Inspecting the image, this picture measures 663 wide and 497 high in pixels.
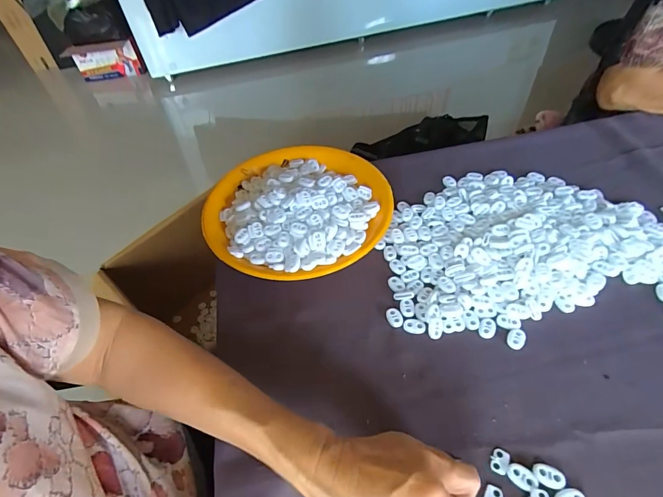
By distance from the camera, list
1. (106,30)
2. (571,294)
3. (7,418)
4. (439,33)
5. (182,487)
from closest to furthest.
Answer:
1. (7,418)
2. (182,487)
3. (571,294)
4. (106,30)
5. (439,33)

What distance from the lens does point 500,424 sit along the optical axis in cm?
34.8

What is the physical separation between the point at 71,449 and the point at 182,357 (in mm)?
93

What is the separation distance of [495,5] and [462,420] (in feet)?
9.05

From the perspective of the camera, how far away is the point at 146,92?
97.67 inches

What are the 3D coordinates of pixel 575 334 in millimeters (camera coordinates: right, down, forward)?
(243, 87, 403)

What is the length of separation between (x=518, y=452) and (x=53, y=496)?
0.34 metres

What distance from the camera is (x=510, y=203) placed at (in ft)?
1.67

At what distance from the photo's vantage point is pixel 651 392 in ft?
1.20

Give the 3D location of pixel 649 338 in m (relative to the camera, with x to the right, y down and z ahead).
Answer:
(0.312, 0.088, 0.401)

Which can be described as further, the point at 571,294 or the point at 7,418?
the point at 571,294

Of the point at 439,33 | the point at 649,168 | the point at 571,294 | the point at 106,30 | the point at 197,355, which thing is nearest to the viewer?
the point at 197,355

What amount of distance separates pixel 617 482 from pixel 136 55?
9.347 feet

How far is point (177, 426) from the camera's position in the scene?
38.2cm

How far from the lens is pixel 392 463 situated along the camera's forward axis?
0.868 feet

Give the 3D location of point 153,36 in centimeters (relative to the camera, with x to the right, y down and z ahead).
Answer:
(-109.1, -129.8, 224.0)

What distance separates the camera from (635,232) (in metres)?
0.46

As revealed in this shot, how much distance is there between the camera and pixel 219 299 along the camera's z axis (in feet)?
1.37

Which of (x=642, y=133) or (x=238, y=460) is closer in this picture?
(x=238, y=460)

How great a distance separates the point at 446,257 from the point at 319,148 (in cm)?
25.4

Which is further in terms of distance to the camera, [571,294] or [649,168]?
[649,168]

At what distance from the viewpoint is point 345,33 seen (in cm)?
223.6

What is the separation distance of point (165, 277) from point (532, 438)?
82.4cm
